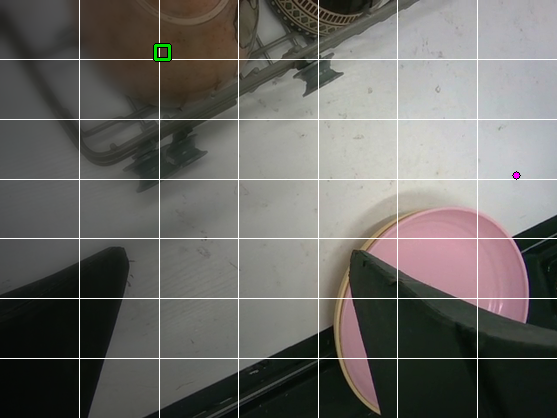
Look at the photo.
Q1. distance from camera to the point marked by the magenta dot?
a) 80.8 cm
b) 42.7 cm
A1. b

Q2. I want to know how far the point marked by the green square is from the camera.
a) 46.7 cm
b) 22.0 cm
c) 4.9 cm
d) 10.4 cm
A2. b

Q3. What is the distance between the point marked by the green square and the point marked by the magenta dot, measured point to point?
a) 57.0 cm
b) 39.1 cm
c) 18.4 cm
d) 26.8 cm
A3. b

